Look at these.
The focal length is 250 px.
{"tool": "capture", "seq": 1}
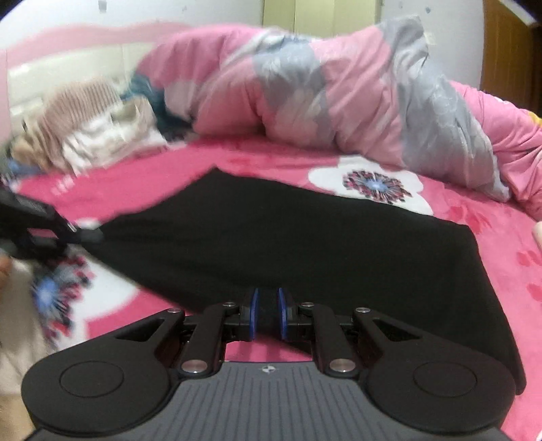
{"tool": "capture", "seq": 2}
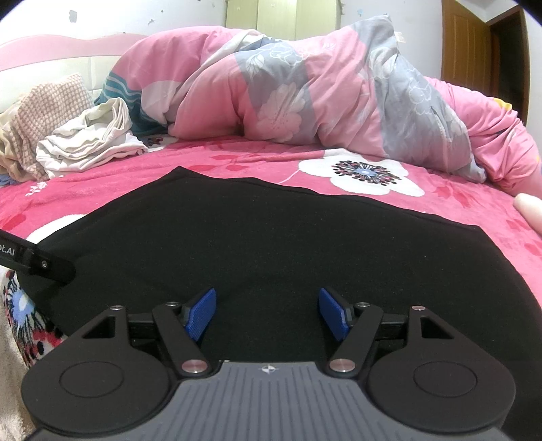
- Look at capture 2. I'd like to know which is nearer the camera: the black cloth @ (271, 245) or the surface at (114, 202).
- The black cloth @ (271, 245) is the nearer one.
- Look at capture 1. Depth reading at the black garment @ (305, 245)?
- About 10.8 inches.
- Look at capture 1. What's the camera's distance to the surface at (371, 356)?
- 2.7 inches from the camera.
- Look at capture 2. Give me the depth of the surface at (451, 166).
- 19.6 inches, roughly.
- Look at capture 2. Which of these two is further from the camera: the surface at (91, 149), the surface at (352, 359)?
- That's the surface at (91, 149).
